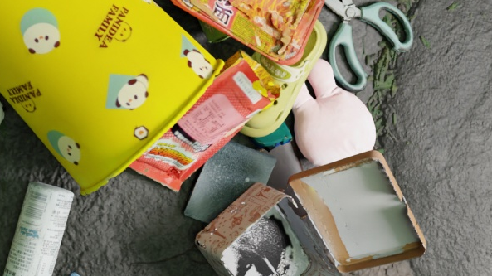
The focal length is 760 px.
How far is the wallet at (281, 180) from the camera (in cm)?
107.4
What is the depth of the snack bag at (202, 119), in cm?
95.9
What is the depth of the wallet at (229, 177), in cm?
104.2
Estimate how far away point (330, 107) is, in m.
1.052
